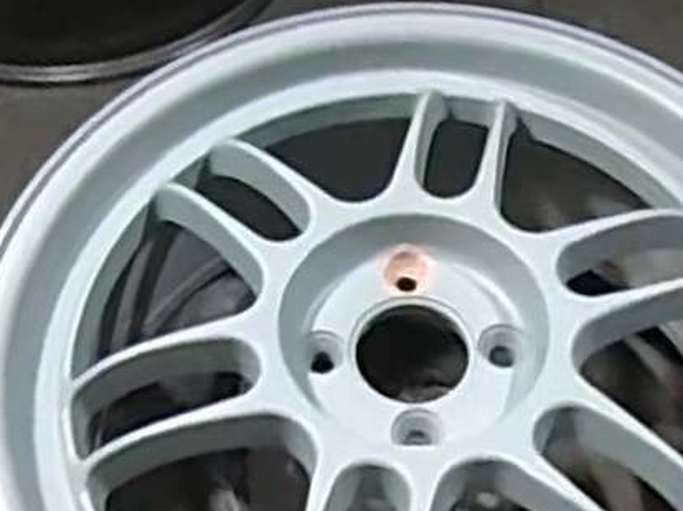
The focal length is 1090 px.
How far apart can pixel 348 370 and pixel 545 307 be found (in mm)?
112

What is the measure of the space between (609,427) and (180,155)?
29.8 centimetres

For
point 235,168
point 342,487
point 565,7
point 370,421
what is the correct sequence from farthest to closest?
1. point 565,7
2. point 235,168
3. point 370,421
4. point 342,487

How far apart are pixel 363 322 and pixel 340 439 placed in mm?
98

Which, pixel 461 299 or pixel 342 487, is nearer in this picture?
pixel 342 487

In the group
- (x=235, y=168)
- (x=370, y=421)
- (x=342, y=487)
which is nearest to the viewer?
(x=342, y=487)

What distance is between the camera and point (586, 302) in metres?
0.581

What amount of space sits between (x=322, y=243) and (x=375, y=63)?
0.499ft

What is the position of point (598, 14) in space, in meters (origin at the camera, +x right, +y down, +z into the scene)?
(0.299, -0.281, 1.259)

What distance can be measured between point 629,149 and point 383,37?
0.169 metres

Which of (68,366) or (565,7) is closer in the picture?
(68,366)

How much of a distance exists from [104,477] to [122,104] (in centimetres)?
23.0

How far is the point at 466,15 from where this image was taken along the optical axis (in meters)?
0.686

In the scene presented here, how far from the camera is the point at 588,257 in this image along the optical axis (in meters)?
0.620

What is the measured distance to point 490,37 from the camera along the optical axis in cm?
68.4

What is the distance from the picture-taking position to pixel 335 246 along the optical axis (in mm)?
608

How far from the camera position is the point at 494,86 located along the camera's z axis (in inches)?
27.42

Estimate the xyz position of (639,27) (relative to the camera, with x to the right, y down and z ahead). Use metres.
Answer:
(0.346, -0.265, 1.257)

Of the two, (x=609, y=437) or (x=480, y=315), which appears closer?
(x=609, y=437)

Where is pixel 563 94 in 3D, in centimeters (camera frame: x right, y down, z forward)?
(14.0, -10.1, 68.3)

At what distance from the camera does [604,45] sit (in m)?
0.666

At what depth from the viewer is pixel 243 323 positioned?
0.580 meters

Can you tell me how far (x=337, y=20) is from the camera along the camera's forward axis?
2.273 feet
